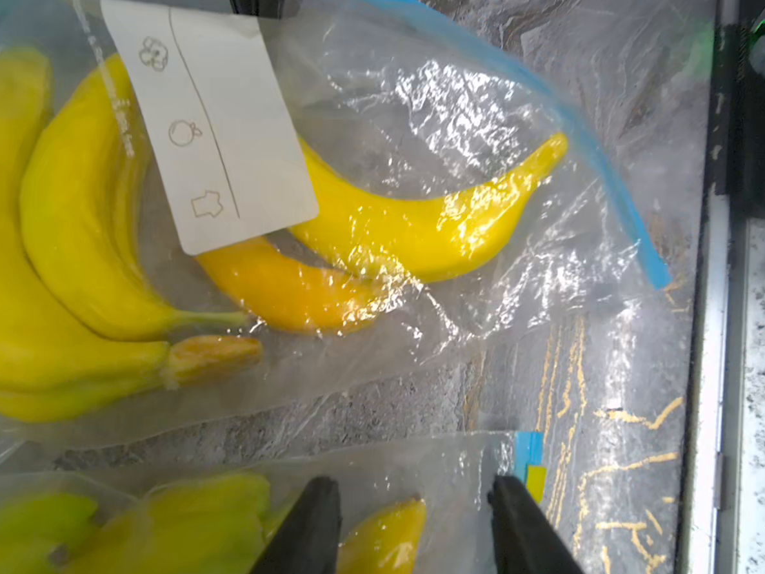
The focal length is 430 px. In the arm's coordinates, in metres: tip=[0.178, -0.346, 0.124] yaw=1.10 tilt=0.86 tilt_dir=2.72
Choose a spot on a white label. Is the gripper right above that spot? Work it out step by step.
White label: at (215, 126)
Spot straight below the gripper: (431, 476)
Gap right in the picture ≈ -0.065 m
Gap up in the picture ≈ 0.102 m
Picture right, in the arm's axes = (cos(yaw), sin(yaw)) = (cos(1.10), sin(1.10)) = (0.454, 0.891)
Picture up, in the arm's axes = (-sin(yaw), cos(yaw)) = (-0.891, 0.454)
Move = gap right × picture right + gap up × picture up = -0.065 × (0.454, 0.891) + 0.102 × (-0.891, 0.454) = (-0.120, -0.012) m
Target = tip + move = (0.178, -0.346) + (-0.120, -0.012) = (0.058, -0.358) m
Distance to move = √((-0.120)² + (-0.012)²) = 0.121 m
Lined up (within 0.02 m)? 0.121 ≥ 0.02, so no
